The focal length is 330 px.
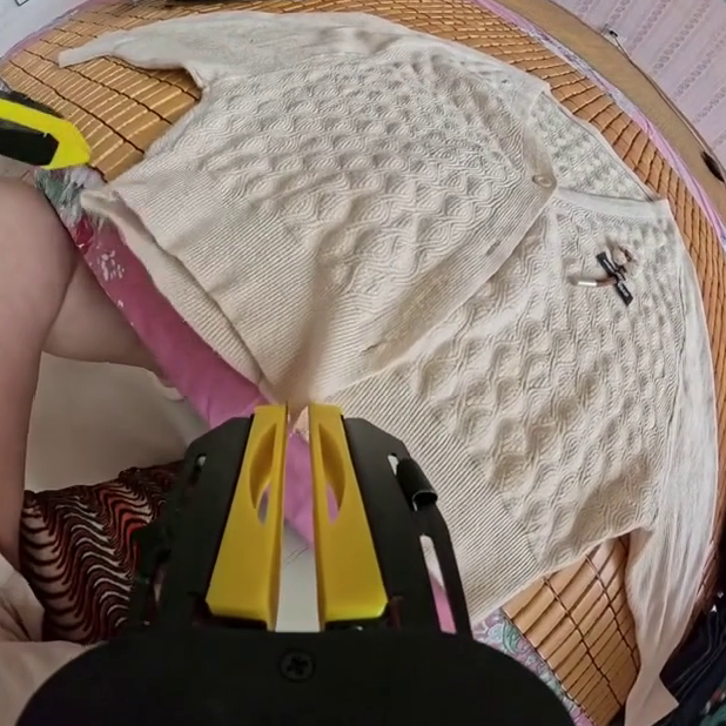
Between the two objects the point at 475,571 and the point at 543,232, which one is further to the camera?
the point at 543,232

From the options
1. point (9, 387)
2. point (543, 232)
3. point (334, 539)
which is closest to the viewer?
point (334, 539)

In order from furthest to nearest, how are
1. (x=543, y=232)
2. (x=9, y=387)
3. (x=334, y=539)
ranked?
1. (x=543, y=232)
2. (x=9, y=387)
3. (x=334, y=539)

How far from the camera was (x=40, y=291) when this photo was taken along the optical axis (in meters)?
0.21

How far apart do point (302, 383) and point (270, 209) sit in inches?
5.03

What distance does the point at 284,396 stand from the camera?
0.620ft

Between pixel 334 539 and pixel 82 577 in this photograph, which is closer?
pixel 334 539

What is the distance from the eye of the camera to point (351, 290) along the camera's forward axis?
20.9cm

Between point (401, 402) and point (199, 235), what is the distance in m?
0.18

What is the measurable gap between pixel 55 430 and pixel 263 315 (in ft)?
2.87

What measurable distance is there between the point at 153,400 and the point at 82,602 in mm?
626

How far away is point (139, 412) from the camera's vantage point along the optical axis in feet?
2.25

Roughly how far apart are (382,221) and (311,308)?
0.277ft

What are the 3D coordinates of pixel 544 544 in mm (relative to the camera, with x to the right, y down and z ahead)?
(140, 126, 204)

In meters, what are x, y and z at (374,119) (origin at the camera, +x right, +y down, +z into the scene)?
(0.019, -0.224, 0.264)

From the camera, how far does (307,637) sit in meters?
0.04

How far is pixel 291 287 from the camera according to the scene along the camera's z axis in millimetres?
205

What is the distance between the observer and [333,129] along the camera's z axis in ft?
0.83

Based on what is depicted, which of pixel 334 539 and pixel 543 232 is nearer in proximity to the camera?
pixel 334 539

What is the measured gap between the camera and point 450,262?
0.761ft

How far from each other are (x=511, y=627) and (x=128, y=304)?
0.40 m

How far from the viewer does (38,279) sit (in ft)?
0.66

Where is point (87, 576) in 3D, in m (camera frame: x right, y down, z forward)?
(-0.240, 0.186, 0.184)
